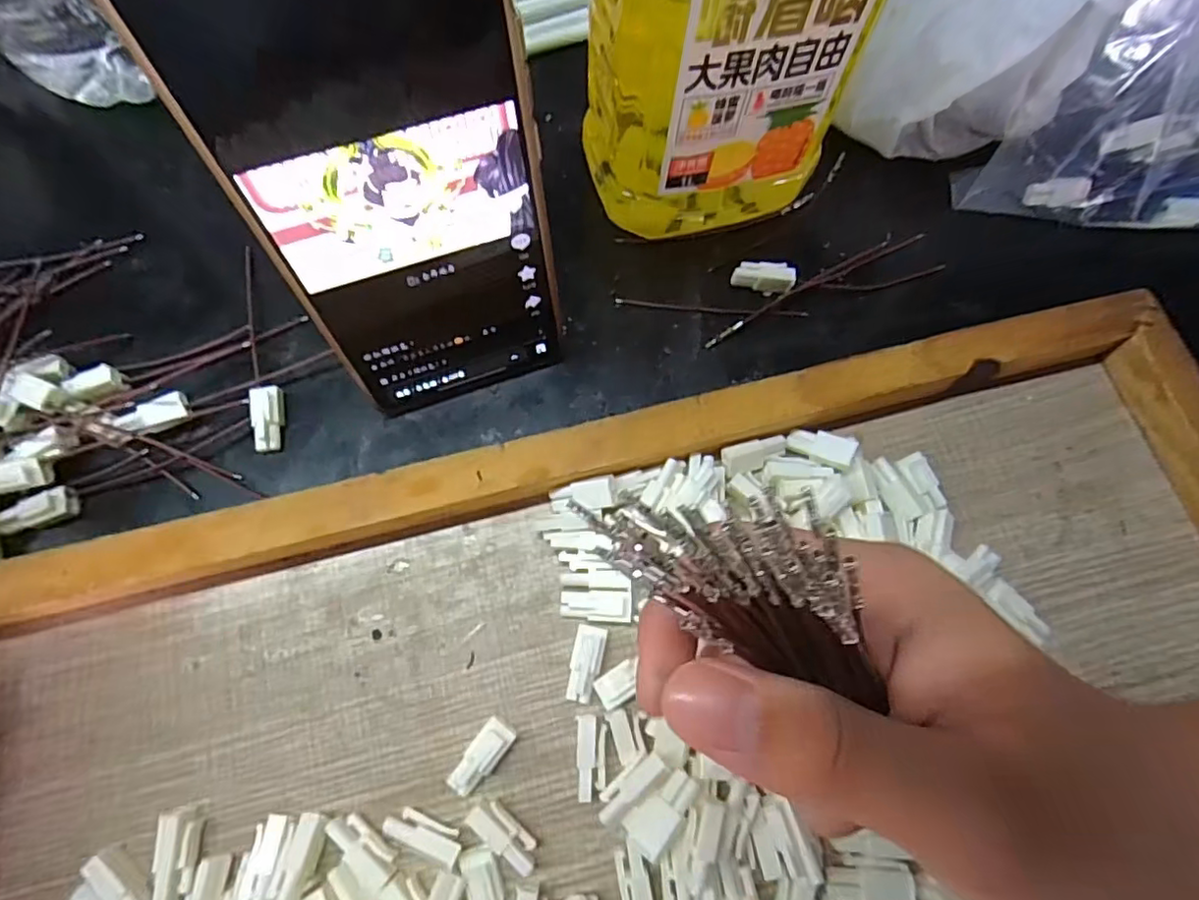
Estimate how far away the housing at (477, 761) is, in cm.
20.1
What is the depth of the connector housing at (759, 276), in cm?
26.5
